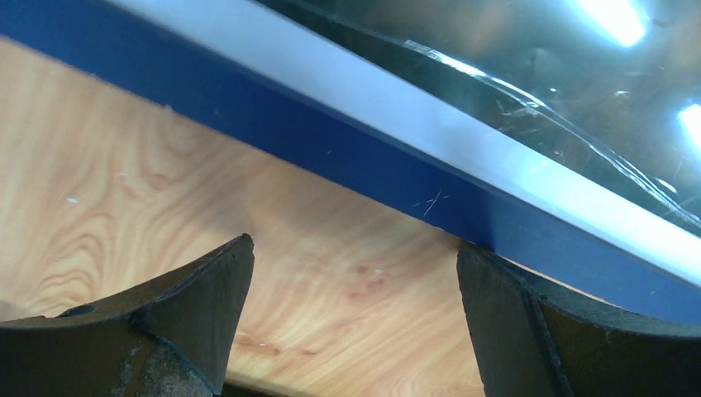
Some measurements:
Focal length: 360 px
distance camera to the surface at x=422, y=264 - 0.158 m
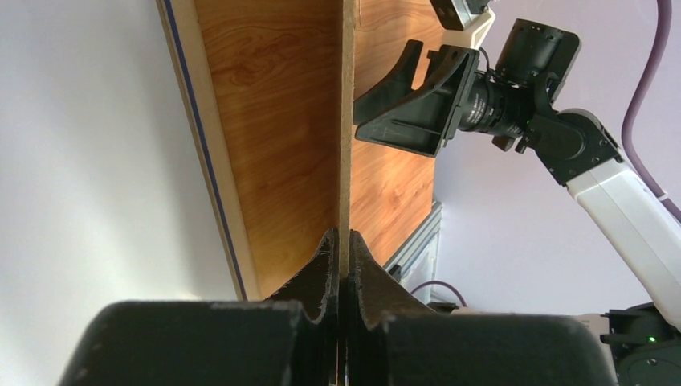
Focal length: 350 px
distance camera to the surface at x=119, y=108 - 0.203 m
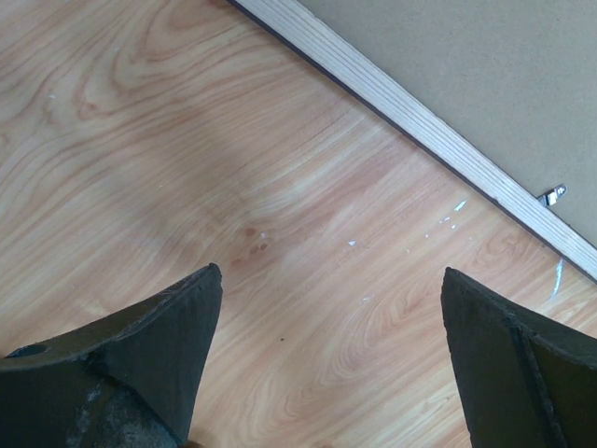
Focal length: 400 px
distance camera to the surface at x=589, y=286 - 0.280 m
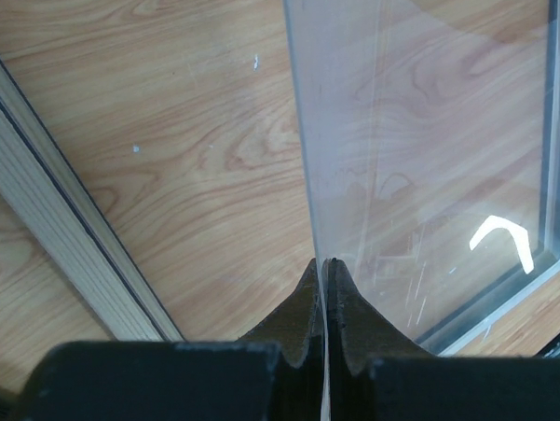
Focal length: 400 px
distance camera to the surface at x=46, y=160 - 0.167 m
